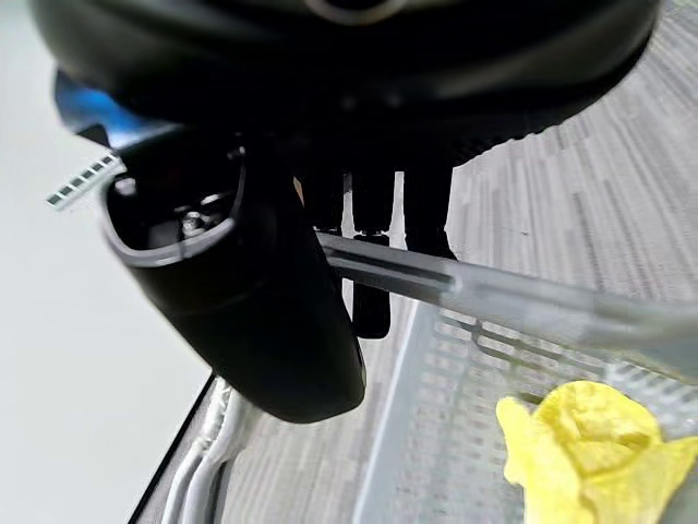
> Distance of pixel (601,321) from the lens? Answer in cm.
10 centimetres.
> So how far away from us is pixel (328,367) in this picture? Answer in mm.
82 millimetres.
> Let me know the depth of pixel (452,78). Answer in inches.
2 inches.
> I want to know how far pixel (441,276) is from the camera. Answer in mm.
106 millimetres.
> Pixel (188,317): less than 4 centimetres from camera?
No.
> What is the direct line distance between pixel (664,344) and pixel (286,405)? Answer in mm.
122 millimetres.
